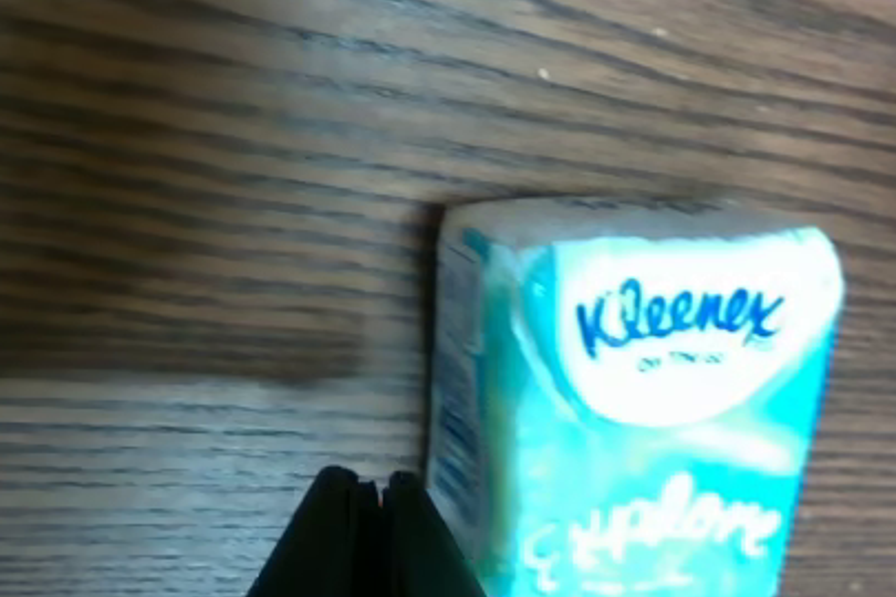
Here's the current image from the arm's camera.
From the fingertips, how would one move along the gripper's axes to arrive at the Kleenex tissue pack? Right 3.5cm, up 2.6cm, forward 0.6cm.
